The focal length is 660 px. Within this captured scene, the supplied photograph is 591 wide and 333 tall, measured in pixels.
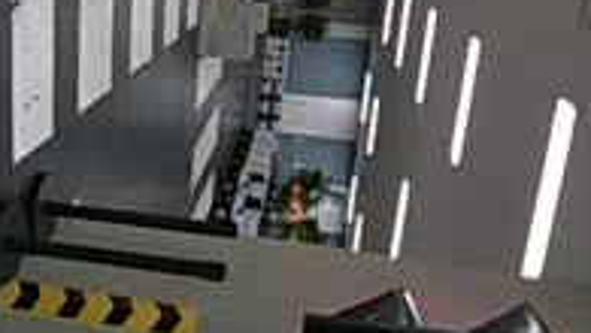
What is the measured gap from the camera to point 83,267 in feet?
8.917

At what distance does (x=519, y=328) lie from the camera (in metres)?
1.971

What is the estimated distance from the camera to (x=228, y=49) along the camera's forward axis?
6.785 metres

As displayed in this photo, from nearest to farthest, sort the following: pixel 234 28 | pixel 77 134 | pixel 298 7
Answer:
pixel 77 134 < pixel 234 28 < pixel 298 7

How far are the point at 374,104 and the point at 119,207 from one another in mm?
8193

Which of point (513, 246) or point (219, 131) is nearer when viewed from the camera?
point (513, 246)

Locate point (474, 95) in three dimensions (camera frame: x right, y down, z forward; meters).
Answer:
(1.621, -0.675, 6.338)

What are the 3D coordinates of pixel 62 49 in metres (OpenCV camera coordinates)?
(-1.062, -0.529, 2.849)

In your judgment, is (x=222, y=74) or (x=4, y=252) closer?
(x=4, y=252)

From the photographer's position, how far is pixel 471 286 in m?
3.108

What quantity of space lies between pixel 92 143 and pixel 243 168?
7.376 meters

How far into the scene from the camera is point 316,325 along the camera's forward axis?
5.888ft

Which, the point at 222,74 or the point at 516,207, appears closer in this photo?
the point at 516,207

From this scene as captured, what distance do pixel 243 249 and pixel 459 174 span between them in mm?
3917

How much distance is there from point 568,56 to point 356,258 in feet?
6.841

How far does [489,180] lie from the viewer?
5691mm

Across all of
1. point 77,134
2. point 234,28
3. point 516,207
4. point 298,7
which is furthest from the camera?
point 298,7

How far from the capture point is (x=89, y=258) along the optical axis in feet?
8.013

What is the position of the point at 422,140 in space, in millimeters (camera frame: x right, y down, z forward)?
(1541, -342, 8498)

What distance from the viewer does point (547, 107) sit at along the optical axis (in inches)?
179.15

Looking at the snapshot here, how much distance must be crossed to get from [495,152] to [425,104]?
116.99 inches

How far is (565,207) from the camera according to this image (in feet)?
13.587

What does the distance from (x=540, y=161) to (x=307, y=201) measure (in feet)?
23.129
